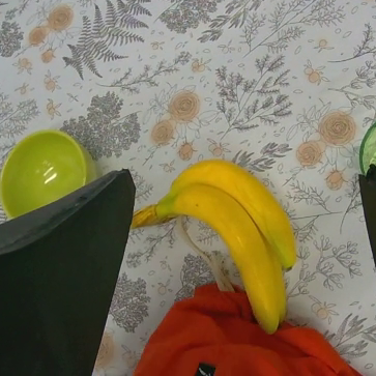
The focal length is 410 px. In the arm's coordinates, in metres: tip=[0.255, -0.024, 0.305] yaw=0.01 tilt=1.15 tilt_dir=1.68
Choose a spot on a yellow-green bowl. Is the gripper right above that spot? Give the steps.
Yellow-green bowl: at (44, 172)
Where the gripper would land: (310, 218)
Error right in the image ~ -0.308 m
Error up in the image ~ 0.056 m
Image right, in the arm's axes = (cos(yaw), sin(yaw)) = (cos(0.01), sin(0.01)) = (1.000, 0.010)
Image up, in the arm's axes = (-sin(yaw), cos(yaw)) = (-0.010, 1.000)
Move = error right * image right + error up * image up = -0.308 * (1.000, 0.010) + 0.056 * (-0.010, 1.000) = (-0.309, 0.053) m
Target = tip + move = (0.255, -0.024) + (-0.309, 0.053) = (-0.054, 0.029) m
Distance to move = sqrt((-0.309)**2 + 0.053**2) = 0.314 m
Lined up (within 0.02 m)? 0.314 >= 0.02, so no
